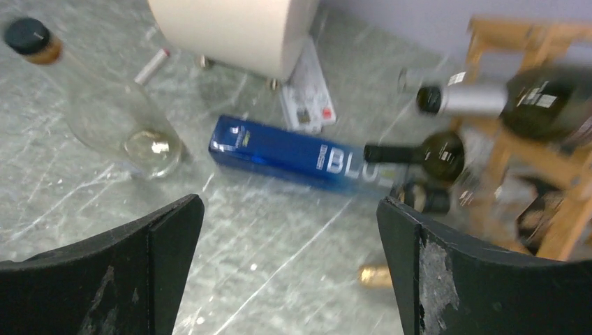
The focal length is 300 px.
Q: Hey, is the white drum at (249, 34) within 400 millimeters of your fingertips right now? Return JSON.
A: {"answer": true}
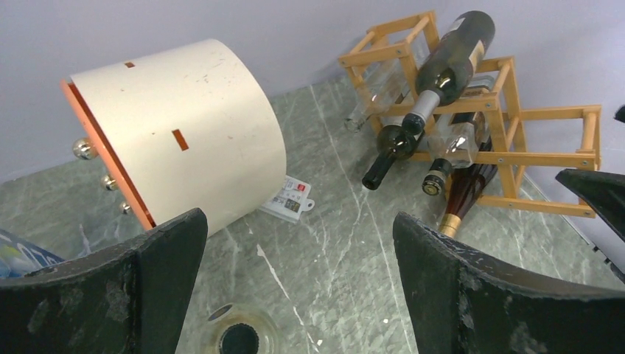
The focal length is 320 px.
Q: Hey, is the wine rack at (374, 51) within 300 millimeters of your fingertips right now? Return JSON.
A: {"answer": false}
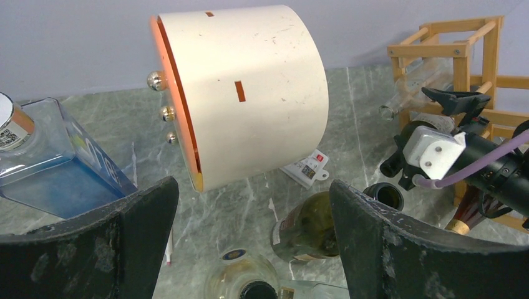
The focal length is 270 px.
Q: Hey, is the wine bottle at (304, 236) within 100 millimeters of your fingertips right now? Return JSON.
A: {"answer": false}
